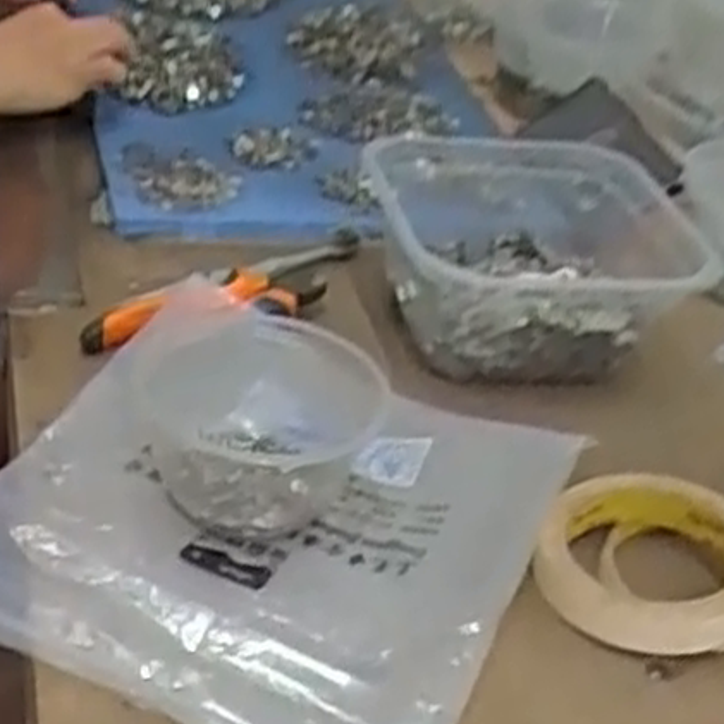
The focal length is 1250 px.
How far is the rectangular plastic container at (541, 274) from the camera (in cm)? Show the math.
Edges: (386, 258), (720, 258)
Actual size: about 20.0 cm
Size in the image = 720 - 386 = 334 px
Distance from the camera = focal length * actual size / size in the image = 1250 * 20.0 / 334 = 74.9 cm
